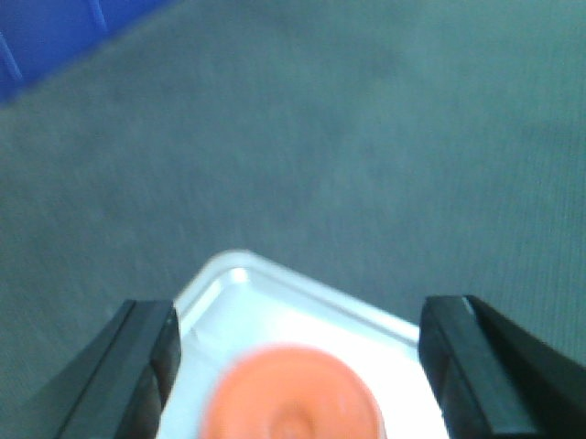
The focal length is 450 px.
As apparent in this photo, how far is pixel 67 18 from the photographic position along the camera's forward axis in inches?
16.00

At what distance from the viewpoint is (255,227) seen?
0.879 feet

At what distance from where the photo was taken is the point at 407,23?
1.546 ft

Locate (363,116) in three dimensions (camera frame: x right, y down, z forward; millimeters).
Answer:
(57, -67, 348)

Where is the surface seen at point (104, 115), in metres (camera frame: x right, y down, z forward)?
(-0.145, -0.069, 0.360)

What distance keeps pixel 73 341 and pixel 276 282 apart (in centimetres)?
10.0

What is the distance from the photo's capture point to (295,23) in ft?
1.574

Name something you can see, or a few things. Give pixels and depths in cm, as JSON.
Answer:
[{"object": "orange lid", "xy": [295, 395], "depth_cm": 11.6}]

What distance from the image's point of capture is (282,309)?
226 mm

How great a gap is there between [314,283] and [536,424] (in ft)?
0.531

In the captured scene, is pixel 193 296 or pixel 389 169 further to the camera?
pixel 389 169

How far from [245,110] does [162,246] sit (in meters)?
0.146

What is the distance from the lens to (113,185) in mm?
298

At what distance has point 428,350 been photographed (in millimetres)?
99

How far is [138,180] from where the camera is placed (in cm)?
30.0

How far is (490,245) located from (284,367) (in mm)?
173

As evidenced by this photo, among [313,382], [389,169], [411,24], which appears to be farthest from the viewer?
[411,24]

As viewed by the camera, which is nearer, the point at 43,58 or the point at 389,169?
the point at 389,169
